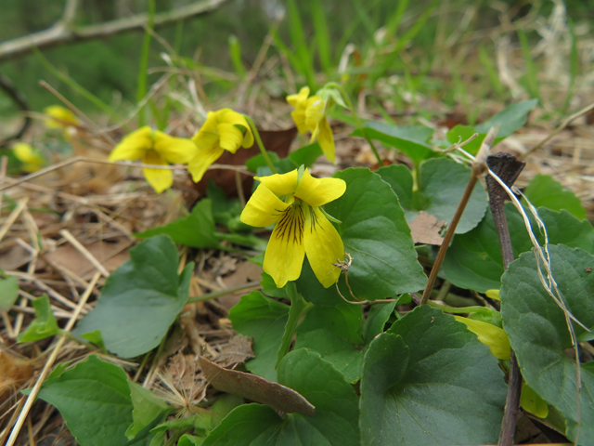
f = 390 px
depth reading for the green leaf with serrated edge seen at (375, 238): 7.7 cm
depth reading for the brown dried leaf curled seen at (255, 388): 6.9 cm
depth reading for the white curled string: 6.3 cm
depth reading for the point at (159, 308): 10.4 cm
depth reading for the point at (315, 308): 8.1 cm
